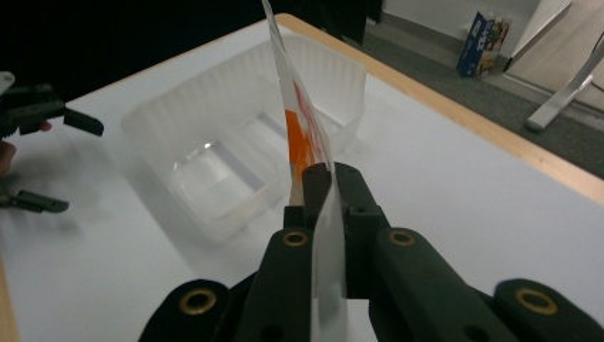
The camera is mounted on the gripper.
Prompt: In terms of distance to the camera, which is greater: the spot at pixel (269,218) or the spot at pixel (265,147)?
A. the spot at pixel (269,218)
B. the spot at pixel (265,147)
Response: B. the spot at pixel (265,147)

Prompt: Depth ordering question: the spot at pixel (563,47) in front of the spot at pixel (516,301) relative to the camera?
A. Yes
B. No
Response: B. No

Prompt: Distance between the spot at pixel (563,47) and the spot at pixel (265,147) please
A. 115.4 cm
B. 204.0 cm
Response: B. 204.0 cm

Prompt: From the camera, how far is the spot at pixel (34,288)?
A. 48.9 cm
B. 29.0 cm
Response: B. 29.0 cm

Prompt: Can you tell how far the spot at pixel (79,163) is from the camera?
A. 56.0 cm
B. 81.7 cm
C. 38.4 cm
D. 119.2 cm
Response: C. 38.4 cm

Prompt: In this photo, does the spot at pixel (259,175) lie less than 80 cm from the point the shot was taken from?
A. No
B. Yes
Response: B. Yes

